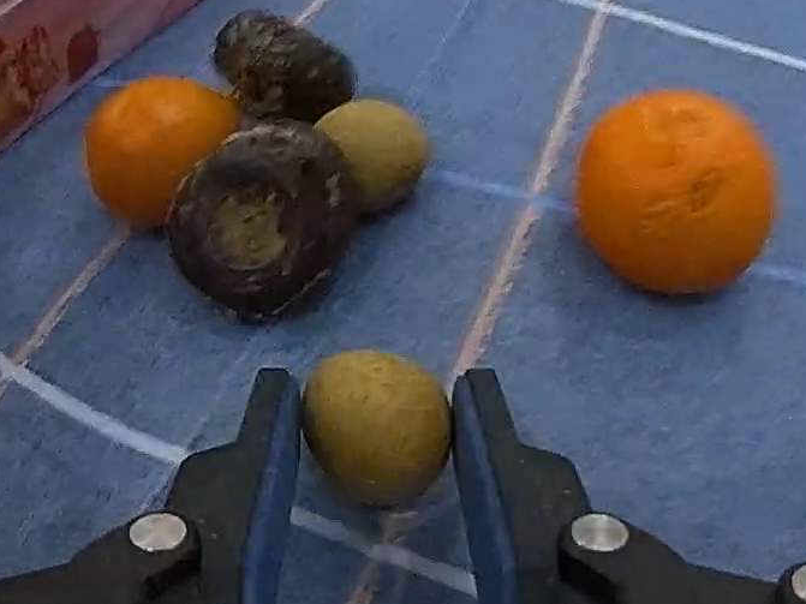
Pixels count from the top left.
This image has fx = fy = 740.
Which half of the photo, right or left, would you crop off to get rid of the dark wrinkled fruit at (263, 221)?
Left.
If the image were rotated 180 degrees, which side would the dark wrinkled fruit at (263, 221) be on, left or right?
Right.
